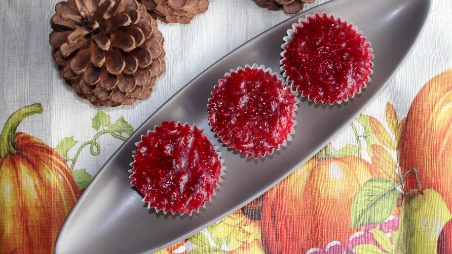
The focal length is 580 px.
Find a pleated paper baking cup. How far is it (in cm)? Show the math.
Position in the image: (175, 168)
Edge pixels: (148, 131), (204, 206)
Span in pixels = √((204 - 148)² + (206 - 131)²) = 94 px
Physical span ≈ 6.6 cm
Distance from the camera = focal length · physical span / span in pixels = 580 · 6.6 / 94 = 40.7 cm
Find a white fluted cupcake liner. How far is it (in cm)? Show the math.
Position in the image: (217, 183)
Edge pixels: (129, 171), (224, 170)
Span in pixels = √((224 - 129)² + (171 - 170)²) = 95 px
Physical span ≈ 7.2 cm
Distance from the camera = focal length · physical span / span in pixels = 580 · 7.2 / 95 = 44.0 cm
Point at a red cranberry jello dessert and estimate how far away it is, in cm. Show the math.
Position in the image: (253, 111)
Edge pixels: (231, 71), (274, 149)
Span in pixels = √((274 - 231)² + (149 - 71)²) = 89 px
Physical span ≈ 6.5 cm
Distance from the camera = focal length · physical span / span in pixels = 580 · 6.5 / 89 = 42.4 cm
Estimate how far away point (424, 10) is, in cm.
45.1
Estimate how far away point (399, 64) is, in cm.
44.7
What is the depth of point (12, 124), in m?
0.463
